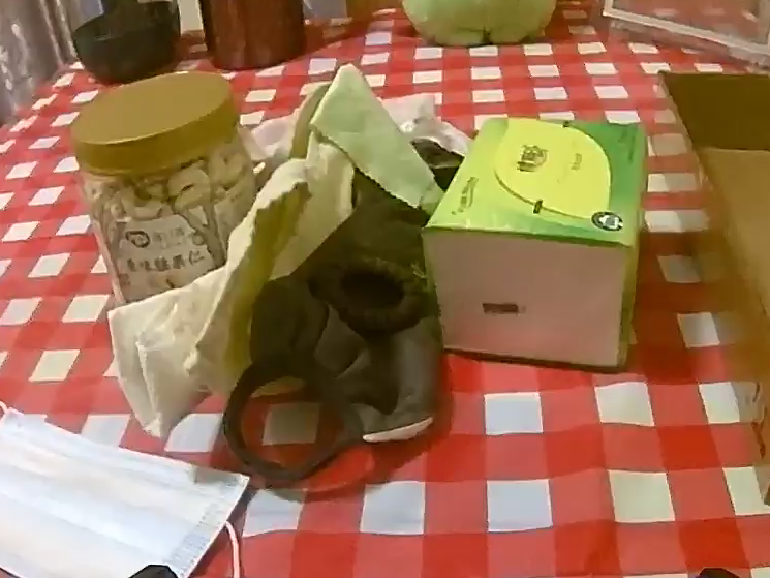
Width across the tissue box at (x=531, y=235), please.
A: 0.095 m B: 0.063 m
A

